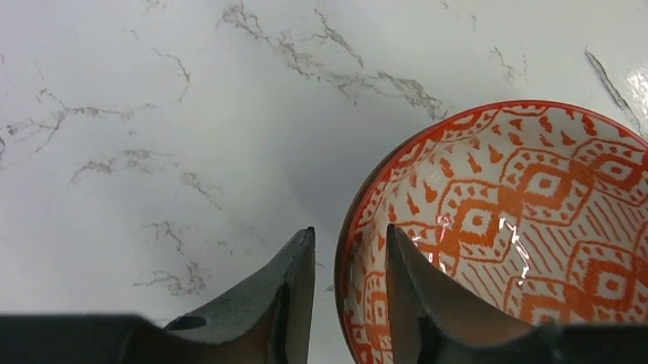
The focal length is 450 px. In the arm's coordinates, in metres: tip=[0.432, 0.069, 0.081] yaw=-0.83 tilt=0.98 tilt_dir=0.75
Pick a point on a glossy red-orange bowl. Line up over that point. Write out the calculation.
Glossy red-orange bowl: at (546, 206)
Where the gripper would land: (353, 235)
Offset right in the picture: about 0.068 m
Offset up in the picture: about 0.011 m
Picture right, in the arm's axes = (cos(yaw), sin(yaw)) = (cos(-0.83), sin(-0.83)) = (0.675, -0.738)
Picture up, in the arm's axes = (-sin(yaw), cos(yaw)) = (0.738, 0.675)
Move = offset right * picture right + offset up * picture up = 0.068 * (0.675, -0.738) + 0.011 * (0.738, 0.675) = (0.054, -0.043) m
New position = tip + move = (0.432, 0.069) + (0.054, -0.043) = (0.486, 0.026) m
Distance to move = sqrt(0.054^2 + (-0.043)^2) = 0.069 m
Lined up to begin with (within 0.02 m)? 0.069 >= 0.02, so no
